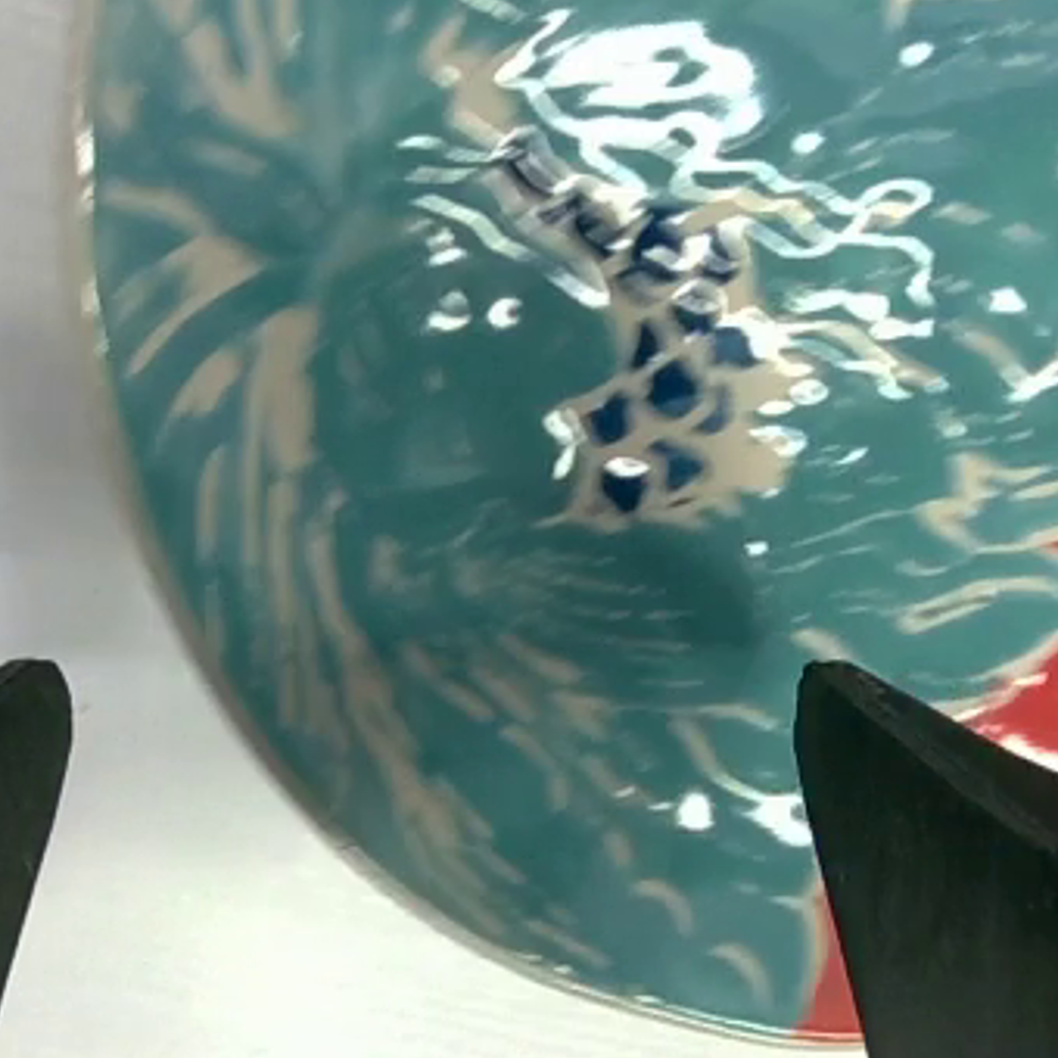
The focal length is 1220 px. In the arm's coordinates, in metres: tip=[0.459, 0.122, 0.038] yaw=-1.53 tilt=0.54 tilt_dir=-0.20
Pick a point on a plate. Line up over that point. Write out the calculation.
Plate: at (692, 241)
Where the gripper would land: (427, 684)
Gap right in the picture: about 0.031 m
Gap up in the picture: about 0.052 m
Picture right, in the arm's axes = (cos(yaw), sin(yaw)) = (cos(-1.53), sin(-1.53)) = (0.041, -0.999)
Picture up, in the arm's axes = (-sin(yaw), cos(yaw)) = (0.999, 0.041)
Move = gap right * picture right + gap up * picture up = 0.031 * (0.041, -0.999) + 0.052 * (0.999, 0.041) = (0.053, -0.029) m
New position = tip + move = (0.459, 0.122) + (0.053, -0.029) = (0.512, 0.093) m
Length of the move = sqrt(0.053^2 + (-0.029)^2) = 0.060 m
Lined up to begin with (within 0.02 m)? 0.060 >= 0.02, so no
